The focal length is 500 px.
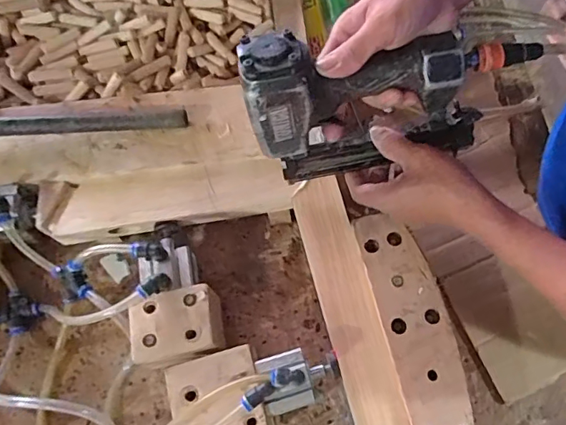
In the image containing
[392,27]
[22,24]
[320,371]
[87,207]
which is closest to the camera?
[392,27]

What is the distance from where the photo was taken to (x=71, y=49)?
0.643 meters

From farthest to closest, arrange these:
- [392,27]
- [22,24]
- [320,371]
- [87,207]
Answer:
[22,24]
[87,207]
[320,371]
[392,27]

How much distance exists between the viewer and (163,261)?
51.6 cm

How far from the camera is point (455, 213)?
0.430m

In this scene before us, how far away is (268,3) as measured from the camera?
0.653 metres

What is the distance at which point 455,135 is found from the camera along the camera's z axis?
1.676 ft

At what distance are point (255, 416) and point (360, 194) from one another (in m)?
0.230

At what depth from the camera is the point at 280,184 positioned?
1.841ft

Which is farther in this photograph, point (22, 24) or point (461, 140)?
point (22, 24)

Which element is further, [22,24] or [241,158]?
[22,24]

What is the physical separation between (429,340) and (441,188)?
15.2 cm

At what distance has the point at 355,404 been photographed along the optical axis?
47.0cm

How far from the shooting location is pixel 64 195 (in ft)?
1.900

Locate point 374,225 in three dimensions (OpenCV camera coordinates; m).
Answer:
(0.099, 0.014, 0.522)

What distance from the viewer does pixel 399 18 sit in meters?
0.397

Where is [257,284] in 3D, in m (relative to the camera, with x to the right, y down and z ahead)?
(-0.027, 0.082, 0.574)

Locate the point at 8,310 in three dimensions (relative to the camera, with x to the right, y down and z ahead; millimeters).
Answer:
(-288, 104, 565)

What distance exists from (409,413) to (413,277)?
129mm

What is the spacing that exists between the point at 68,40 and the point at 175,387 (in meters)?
0.443

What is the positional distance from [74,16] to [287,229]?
1.232 ft

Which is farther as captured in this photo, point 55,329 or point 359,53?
point 55,329

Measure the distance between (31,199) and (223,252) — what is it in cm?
21.4
